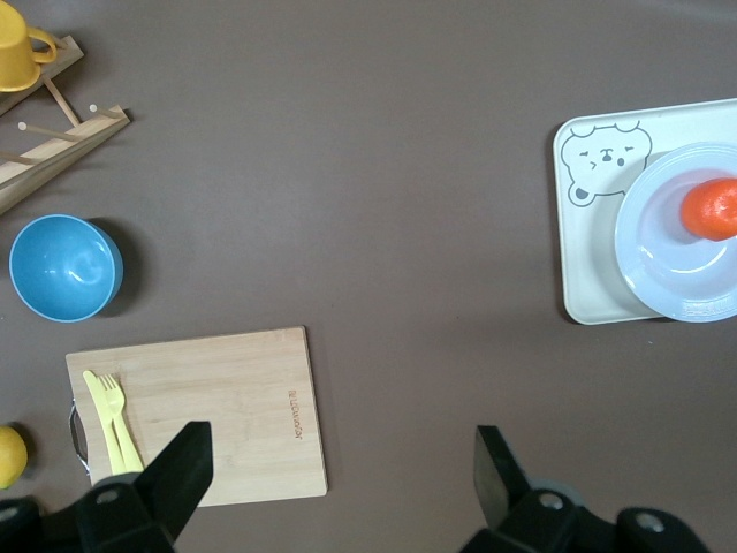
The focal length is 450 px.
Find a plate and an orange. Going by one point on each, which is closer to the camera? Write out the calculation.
Plate: pixel (682, 273), depth ≈ 58.2 cm
Orange: pixel (709, 204), depth ≈ 51.6 cm
Compare the depths: 51.6 < 58.2
Closer: orange
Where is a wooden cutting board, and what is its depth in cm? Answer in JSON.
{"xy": [244, 383], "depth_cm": 60.0}
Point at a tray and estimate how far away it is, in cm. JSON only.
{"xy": [602, 152], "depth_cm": 56.8}
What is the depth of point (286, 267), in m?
0.597
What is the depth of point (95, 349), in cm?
61.1
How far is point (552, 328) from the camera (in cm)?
59.7
